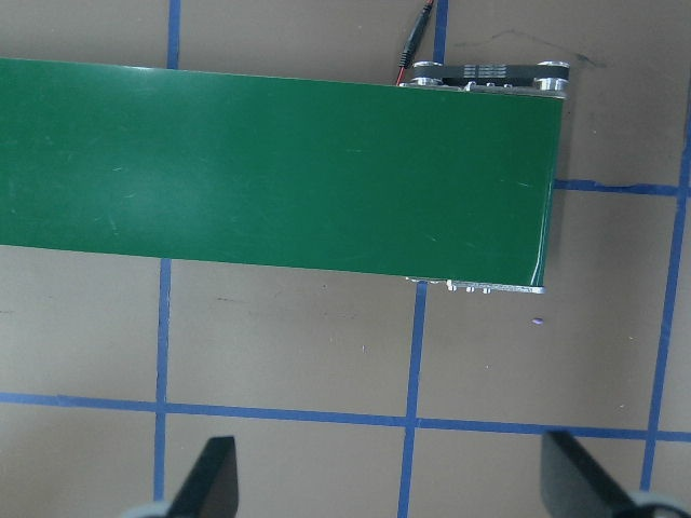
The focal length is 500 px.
(1) Kindly provide the distance between the point at <221, 253> and the point at <256, 19>. Use m. A rough figure will do. Answer in a sentence.
Solution: The point at <221, 253> and the point at <256, 19> sit about 0.22 m from each other.
(2) Give me the range from the camera to the point at <161, 286>. Use m. A rough figure will do. Answer in a sentence.
Solution: The distance between the lens and the point at <161, 286> is 0.47 m.
(3) Range to the point at <120, 153> in m? A rough figure will do. Answer in a sentence.
Solution: The estimated depth of the point at <120, 153> from the camera is 0.39 m.
(4) Estimate how far from the lens the point at <159, 192> is. Use m. A rough figure will do. Answer in a sentence.
Solution: The distance from the camera to the point at <159, 192> is 0.39 m.
(5) what is distance of the point at <256, 19> to the camera
Use m. A rough figure will do. Answer in a sentence.
Solution: In this image, the depth of the point at <256, 19> is roughly 0.45 m.
(6) If I'm looking through this camera, how far away is the point at <221, 253> in m? A rough figure will do. Answer in a sentence.
Solution: From the viewpoint of this photo, the point at <221, 253> is 0.40 m away.
(7) Work out how far the point at <159, 192> is from the point at <302, 455>. Use m. A rough figure will do. Answer in a sentence.
Solution: The segment joining the point at <159, 192> and the point at <302, 455> has a length of 0.28 m.
